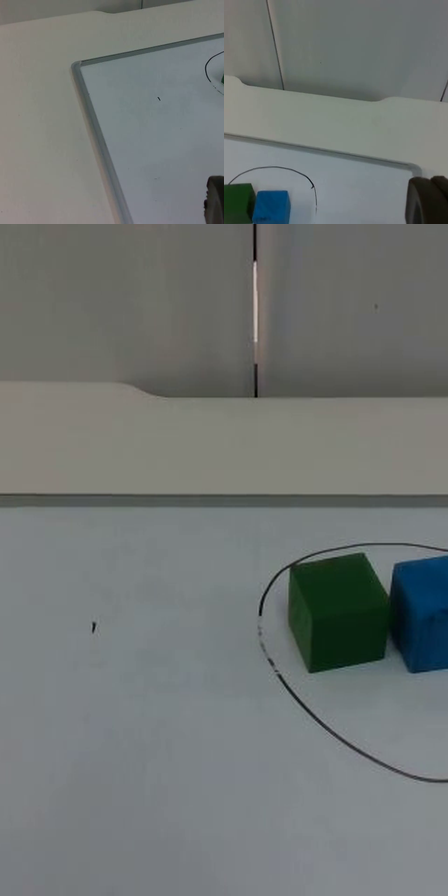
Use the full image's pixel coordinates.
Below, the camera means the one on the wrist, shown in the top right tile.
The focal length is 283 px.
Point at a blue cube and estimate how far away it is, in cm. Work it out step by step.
Location: (271, 206)
Endpoints: (255, 207), (290, 207)
Span in pixels = 290 − 255 = 35 px
Real span ≈ 5.8 cm
Depth = focal length × real span / span in pixels = 283 × 5.8 / 35 = 46.9 cm
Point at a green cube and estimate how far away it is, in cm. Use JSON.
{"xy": [236, 203], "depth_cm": 44.7}
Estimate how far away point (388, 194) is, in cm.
50.4
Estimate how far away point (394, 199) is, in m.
0.496
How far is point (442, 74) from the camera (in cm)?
62.7
